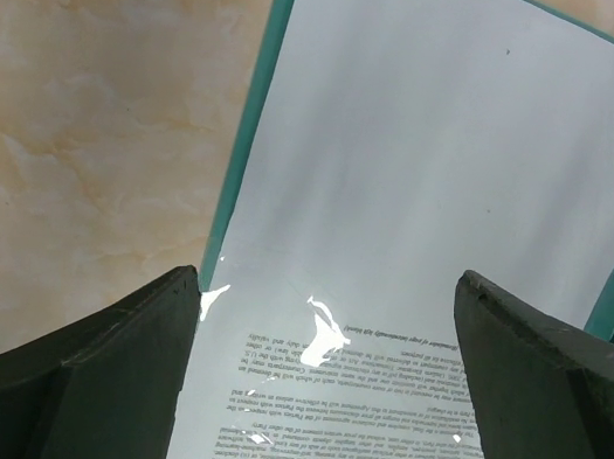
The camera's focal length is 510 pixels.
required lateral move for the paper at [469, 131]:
Right
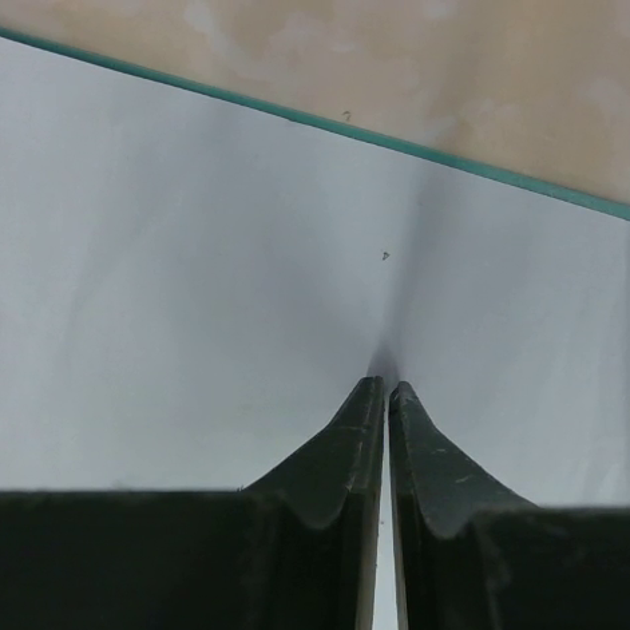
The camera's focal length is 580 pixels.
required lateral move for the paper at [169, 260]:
Left
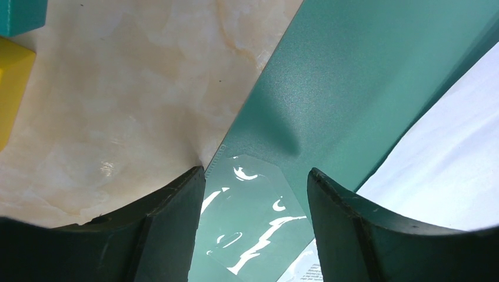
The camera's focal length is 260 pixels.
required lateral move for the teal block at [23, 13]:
Left
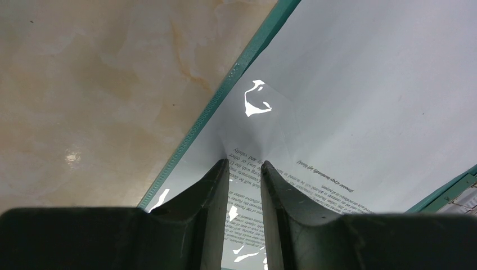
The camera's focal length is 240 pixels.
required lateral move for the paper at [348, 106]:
Right
